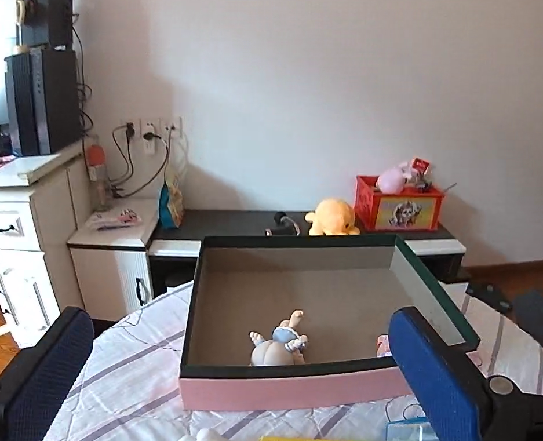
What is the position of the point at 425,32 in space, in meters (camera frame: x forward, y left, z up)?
(1.274, -0.680, 0.788)

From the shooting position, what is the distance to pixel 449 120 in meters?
1.429

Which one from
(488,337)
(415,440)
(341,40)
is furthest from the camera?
(341,40)

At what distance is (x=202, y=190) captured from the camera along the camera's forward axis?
4.792 feet

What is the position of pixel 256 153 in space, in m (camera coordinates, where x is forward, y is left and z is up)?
(1.421, 0.059, 0.271)

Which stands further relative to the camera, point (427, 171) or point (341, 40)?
point (427, 171)

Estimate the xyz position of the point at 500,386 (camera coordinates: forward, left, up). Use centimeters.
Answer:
(6.8, -5.8, -4.1)

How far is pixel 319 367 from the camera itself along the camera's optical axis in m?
0.273

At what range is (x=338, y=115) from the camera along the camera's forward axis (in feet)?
4.554

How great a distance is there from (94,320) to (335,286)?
1.140 m

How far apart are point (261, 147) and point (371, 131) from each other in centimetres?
46.8

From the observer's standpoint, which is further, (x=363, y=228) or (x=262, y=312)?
(x=363, y=228)

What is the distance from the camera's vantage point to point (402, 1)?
1.220 meters

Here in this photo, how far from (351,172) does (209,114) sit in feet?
2.089

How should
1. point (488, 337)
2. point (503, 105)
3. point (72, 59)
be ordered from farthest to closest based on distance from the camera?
point (503, 105) > point (72, 59) > point (488, 337)

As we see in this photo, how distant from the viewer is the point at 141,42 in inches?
47.42

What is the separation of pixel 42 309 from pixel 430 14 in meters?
1.928

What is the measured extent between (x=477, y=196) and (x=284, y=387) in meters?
1.681

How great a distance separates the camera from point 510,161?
152.6 centimetres

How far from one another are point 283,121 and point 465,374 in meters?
1.375

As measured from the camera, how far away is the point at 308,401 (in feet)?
0.937

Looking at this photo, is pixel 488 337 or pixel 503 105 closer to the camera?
pixel 488 337

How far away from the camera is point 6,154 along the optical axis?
1034mm
